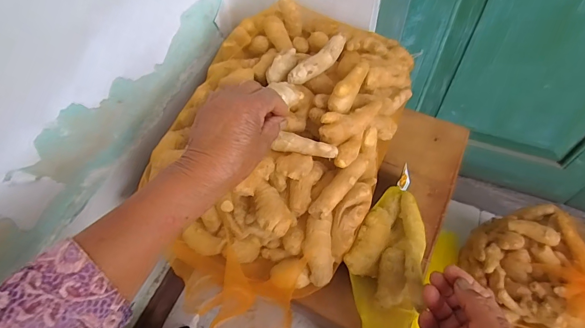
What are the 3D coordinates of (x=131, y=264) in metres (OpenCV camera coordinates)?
(-0.123, 0.077, 0.284)

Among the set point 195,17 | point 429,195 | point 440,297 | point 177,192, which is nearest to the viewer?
point 177,192

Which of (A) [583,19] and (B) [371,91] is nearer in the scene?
(B) [371,91]

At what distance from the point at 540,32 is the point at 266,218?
62.3 cm

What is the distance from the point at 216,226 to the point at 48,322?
230 millimetres

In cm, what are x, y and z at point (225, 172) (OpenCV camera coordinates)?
(-5.8, 0.7, 31.2)

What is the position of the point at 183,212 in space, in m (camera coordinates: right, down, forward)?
(-0.089, 0.040, 0.299)

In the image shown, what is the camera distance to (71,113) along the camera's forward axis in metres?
0.427

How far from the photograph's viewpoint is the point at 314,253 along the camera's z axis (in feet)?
1.360

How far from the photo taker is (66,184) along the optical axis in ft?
1.508

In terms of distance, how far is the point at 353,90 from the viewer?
0.453m

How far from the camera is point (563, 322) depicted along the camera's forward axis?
60.1 centimetres

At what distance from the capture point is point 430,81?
0.811 metres

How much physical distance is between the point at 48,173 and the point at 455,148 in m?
0.557

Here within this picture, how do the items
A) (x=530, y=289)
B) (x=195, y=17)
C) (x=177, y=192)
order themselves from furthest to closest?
1. (x=530, y=289)
2. (x=195, y=17)
3. (x=177, y=192)

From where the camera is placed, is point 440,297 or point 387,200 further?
point 387,200

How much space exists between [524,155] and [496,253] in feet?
1.106

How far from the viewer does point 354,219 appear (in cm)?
42.0

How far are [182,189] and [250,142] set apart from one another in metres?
0.071

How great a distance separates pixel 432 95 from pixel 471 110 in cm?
9.8

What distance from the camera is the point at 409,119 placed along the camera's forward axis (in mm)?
589

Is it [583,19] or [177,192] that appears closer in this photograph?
[177,192]

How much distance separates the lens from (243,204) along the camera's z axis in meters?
0.439
